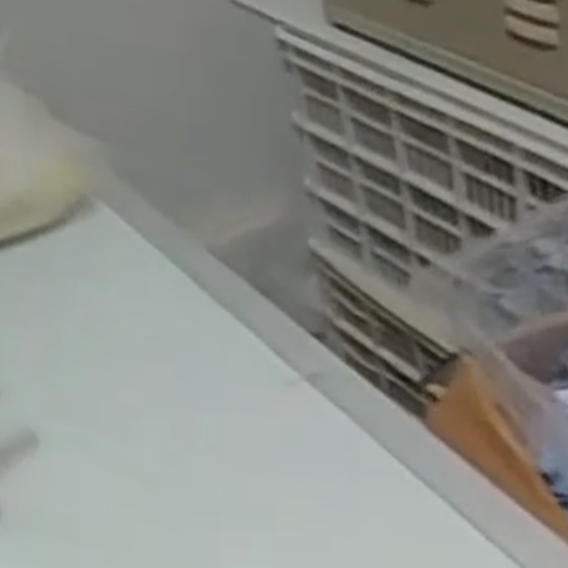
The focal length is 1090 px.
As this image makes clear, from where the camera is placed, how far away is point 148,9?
1489 millimetres

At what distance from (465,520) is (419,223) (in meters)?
0.72

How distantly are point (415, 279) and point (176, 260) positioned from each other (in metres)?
0.57

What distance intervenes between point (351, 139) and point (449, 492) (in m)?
0.78

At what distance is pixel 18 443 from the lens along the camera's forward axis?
2.026 feet

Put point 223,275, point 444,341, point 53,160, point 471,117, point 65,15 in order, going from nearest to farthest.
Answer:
point 223,275 → point 53,160 → point 471,117 → point 444,341 → point 65,15

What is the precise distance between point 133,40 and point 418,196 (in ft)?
1.88

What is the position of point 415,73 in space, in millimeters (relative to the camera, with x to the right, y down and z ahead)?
(132, -211, 1089)

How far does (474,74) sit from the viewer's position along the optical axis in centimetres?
101.2

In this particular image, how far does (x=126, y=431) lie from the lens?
622mm

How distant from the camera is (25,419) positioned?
628 mm

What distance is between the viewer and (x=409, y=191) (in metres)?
1.20

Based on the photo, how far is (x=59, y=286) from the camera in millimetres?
723

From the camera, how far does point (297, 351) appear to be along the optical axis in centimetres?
64.6

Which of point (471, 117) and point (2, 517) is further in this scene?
point (471, 117)

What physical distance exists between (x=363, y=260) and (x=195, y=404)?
0.74 m

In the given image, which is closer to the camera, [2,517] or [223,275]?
[2,517]

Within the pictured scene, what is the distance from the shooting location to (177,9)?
1475mm

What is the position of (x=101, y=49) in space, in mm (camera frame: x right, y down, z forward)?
(-263, -339, 1610)

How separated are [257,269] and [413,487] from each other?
128.8cm

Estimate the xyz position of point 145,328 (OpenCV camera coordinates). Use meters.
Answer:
(-0.086, 0.028, 0.685)

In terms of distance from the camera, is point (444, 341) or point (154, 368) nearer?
point (154, 368)

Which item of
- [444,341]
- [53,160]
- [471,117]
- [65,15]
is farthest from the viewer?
[65,15]
